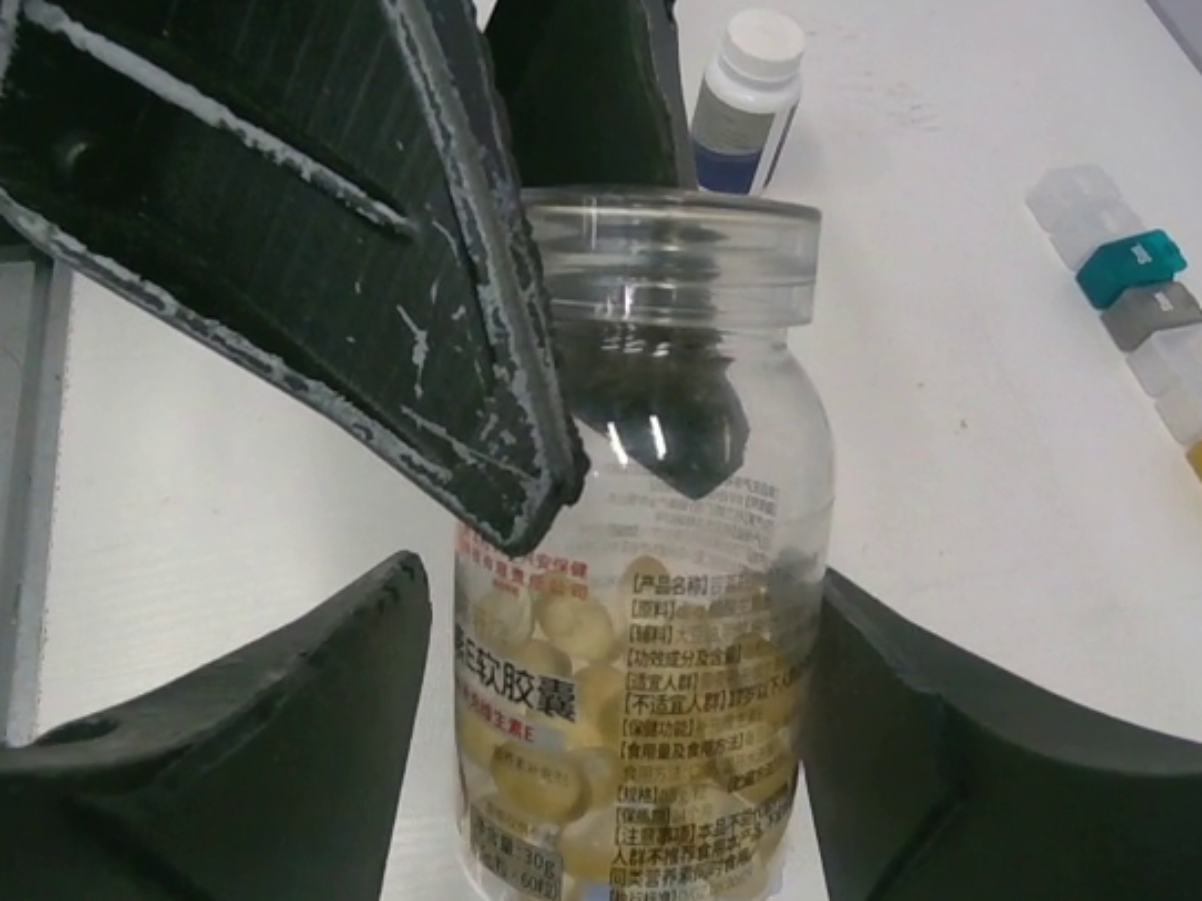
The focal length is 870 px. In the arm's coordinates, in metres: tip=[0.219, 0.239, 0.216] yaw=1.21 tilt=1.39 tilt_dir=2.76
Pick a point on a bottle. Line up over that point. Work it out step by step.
Bottle: at (750, 92)
Where the gripper would land: (604, 572)
Offset right in the image: about 0.083 m
Offset up in the image: about 0.309 m
Image right, in the arm's axes = (cos(yaw), sin(yaw)) = (cos(1.21), sin(1.21)) = (0.353, 0.936)
Image up, in the arm's axes = (-sin(yaw), cos(yaw)) = (-0.936, 0.353)
Move = offset right * image right + offset up * image up = 0.083 * (0.353, 0.936) + 0.309 * (-0.936, 0.353) = (-0.260, 0.187) m
Target = tip + move = (0.219, 0.239) + (-0.260, 0.187) = (-0.041, 0.426) m
Length of the move = sqrt((-0.260)^2 + 0.187^2) = 0.320 m
Lined up already (within 0.02 m)? 0.320 >= 0.02, so no
